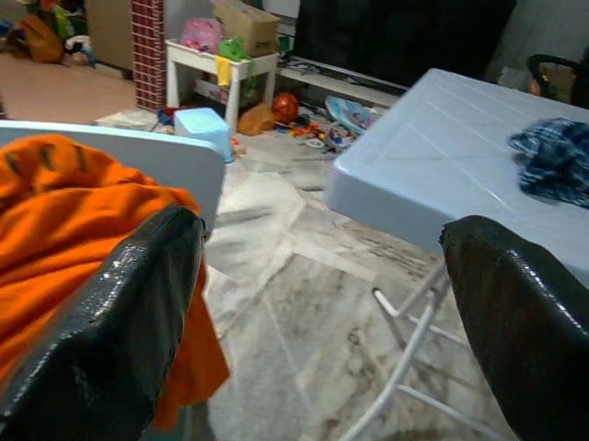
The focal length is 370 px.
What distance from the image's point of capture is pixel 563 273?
2.64 inches

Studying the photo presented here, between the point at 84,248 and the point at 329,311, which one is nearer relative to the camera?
the point at 84,248

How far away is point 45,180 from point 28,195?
1.9cm

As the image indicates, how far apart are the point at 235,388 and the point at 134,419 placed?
96.7 cm

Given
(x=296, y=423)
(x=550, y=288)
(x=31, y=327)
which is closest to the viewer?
(x=550, y=288)

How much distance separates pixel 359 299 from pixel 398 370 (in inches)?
16.69

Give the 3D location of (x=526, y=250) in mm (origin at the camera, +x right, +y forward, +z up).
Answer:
(46, 74, -7)

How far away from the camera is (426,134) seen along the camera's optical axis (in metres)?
0.478

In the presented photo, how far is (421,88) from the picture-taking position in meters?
0.703

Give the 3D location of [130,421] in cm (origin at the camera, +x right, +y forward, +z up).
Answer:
(-2.8, 6.5, -3.5)

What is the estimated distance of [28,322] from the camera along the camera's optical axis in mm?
271

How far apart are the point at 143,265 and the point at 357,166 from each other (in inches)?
11.84

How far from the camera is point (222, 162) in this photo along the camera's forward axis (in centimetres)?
59.4

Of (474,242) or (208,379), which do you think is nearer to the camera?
(474,242)

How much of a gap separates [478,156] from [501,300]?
1.379ft

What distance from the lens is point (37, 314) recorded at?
0.275 meters

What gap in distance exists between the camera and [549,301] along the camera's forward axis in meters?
0.062

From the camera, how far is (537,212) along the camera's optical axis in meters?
0.349

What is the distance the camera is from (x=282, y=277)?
1.291 meters

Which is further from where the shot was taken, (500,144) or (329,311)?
(329,311)

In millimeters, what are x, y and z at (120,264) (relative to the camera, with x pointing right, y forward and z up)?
(-31, 67, -9)

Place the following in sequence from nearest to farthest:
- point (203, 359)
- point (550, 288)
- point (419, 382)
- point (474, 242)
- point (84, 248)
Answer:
point (550, 288)
point (474, 242)
point (84, 248)
point (203, 359)
point (419, 382)

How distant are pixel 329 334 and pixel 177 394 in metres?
0.789
